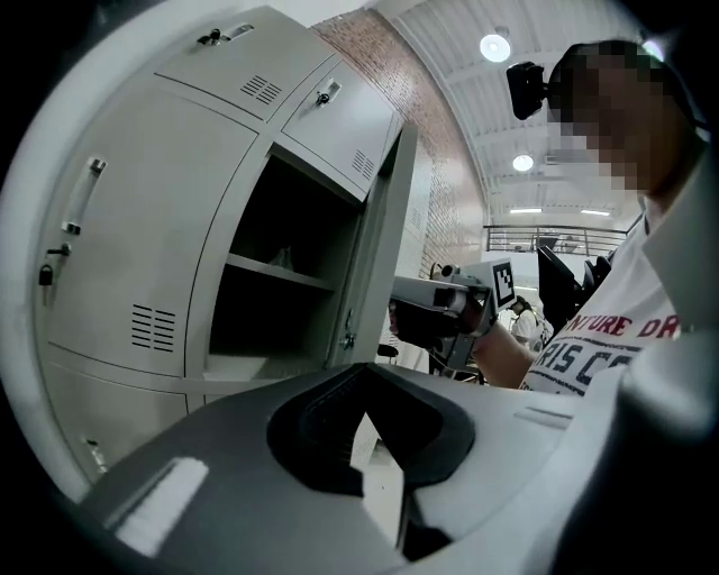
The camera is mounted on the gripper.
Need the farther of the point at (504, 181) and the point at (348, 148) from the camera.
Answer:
The point at (504, 181).
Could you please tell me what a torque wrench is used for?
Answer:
It is used to tighten bolts or nuts to a specific torque.
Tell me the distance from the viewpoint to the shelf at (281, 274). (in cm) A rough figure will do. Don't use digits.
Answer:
Twenty-eight centimetres.
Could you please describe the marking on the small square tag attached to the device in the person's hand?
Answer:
A blocky black-and-white pattern
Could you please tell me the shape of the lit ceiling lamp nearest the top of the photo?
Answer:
The lamp is round.
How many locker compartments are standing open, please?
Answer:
Just one
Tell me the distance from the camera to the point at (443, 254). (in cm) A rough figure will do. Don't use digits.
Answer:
One hundred ninety-three centimetres.
